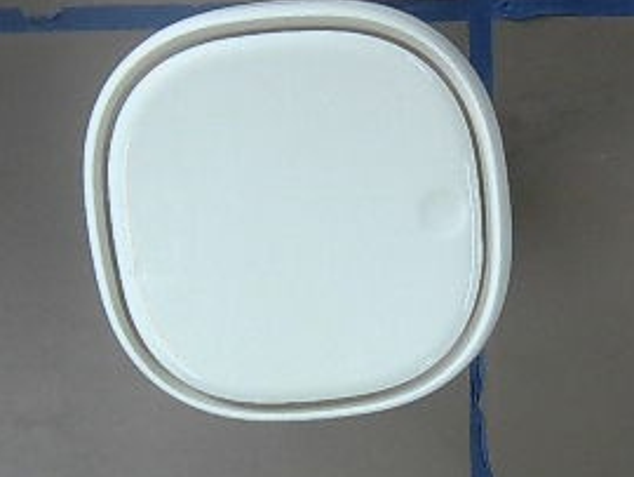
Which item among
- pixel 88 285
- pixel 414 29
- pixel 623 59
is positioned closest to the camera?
pixel 414 29

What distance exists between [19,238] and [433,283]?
22.4 centimetres

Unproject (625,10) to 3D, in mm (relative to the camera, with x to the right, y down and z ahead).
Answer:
(130, -96, 453)

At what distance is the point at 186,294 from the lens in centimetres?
34.5

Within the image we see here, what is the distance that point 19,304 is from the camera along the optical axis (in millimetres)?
495

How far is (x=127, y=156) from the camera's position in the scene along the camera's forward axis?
33.9 centimetres

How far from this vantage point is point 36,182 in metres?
0.486

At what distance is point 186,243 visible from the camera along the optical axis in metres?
0.342

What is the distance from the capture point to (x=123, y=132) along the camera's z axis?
0.338 meters

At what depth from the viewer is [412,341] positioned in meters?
0.343

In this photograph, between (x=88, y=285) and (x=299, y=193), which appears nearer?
(x=299, y=193)

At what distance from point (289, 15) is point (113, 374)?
226 mm

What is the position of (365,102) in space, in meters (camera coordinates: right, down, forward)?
(0.015, -0.041, 0.331)

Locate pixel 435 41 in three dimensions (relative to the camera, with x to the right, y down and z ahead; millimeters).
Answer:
(36, -60, 330)

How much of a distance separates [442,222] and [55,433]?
249mm

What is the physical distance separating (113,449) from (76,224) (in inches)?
4.09

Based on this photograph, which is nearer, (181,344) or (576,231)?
(181,344)

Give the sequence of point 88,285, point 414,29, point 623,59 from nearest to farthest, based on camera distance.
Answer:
point 414,29
point 623,59
point 88,285

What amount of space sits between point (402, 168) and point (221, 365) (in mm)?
85

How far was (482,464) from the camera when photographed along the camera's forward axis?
48.9 cm

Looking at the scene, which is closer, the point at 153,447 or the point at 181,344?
the point at 181,344

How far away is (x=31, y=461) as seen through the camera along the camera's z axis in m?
0.507

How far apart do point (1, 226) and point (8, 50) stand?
7.5 centimetres
